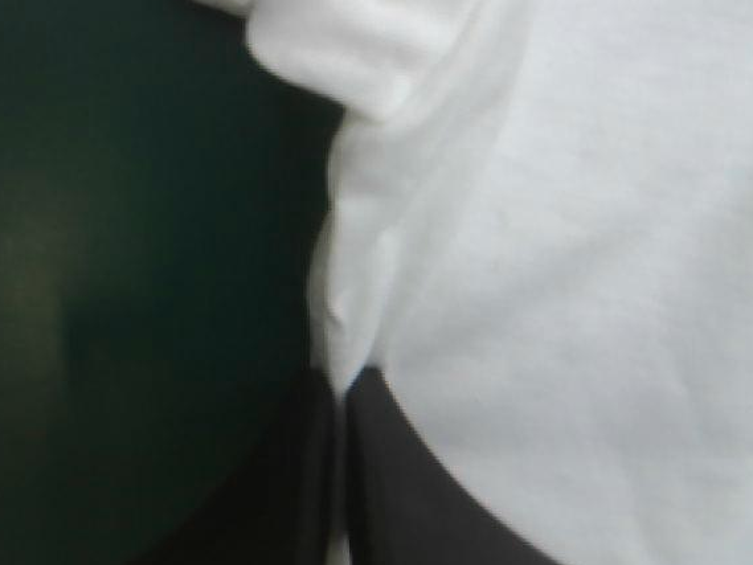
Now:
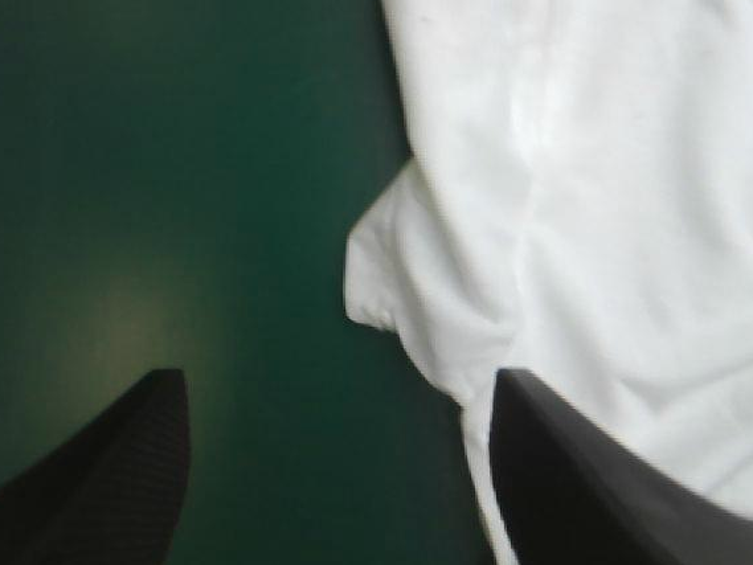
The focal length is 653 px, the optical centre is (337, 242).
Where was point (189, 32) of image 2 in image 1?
out of view
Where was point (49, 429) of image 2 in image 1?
out of view
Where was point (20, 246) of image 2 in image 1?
out of view
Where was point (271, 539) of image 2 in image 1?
out of view
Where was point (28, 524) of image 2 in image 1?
on the gripper
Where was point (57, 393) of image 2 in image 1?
out of view
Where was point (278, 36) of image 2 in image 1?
out of view
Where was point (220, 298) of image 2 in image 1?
out of view
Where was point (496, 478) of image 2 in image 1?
on the gripper
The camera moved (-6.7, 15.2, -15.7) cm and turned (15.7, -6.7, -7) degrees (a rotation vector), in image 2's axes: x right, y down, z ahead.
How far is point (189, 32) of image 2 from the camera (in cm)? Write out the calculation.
Match in image 1: out of view, so can't triangulate
Estimated depth ≈ 27.7 cm
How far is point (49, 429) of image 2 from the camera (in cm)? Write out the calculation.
Match in image 1: out of view, so can't triangulate
Estimated depth ≈ 27.7 cm
